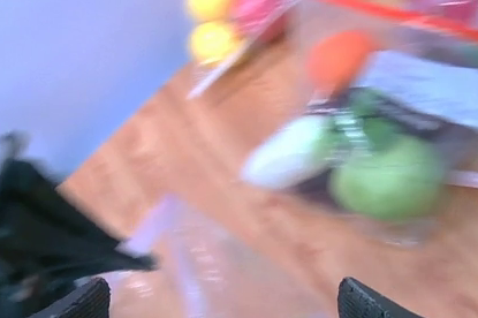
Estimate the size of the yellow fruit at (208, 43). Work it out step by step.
Physical size ~ 7.2 cm
Edges: (192, 55), (233, 27)
Size in the image = sqrt((233 - 192)**2 + (55 - 27)**2) = 50 px
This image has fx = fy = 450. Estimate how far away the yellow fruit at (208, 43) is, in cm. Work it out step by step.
Depth = focal length * physical size / size in the image = 450 * 7.2 / 50 = 64.8 cm
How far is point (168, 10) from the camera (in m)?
0.72
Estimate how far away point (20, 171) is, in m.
0.26
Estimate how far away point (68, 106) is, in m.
0.76
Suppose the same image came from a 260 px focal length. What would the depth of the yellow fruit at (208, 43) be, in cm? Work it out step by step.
Depth = focal length * physical size / size in the image = 260 * 7.2 / 50 = 37.4 cm
